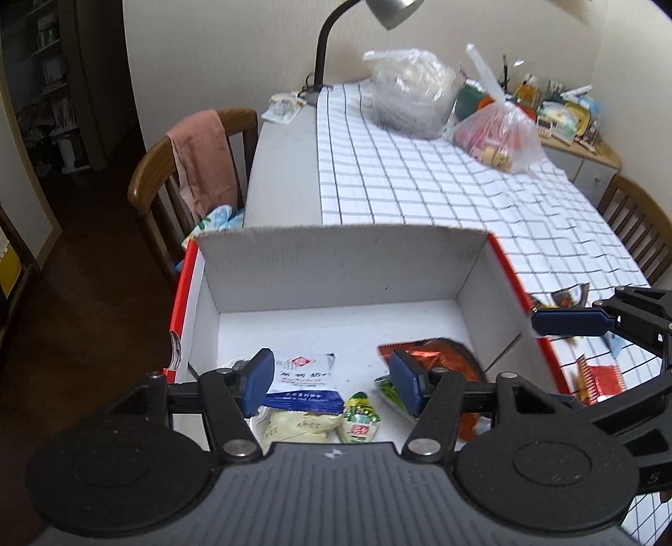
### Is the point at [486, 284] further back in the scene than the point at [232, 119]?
No.

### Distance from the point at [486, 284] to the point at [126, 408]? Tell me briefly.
They're about 30.4 centimetres apart.

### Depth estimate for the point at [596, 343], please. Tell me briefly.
31.6 centimetres from the camera.

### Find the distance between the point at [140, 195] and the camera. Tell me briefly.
Its depth is about 46.6 centimetres.

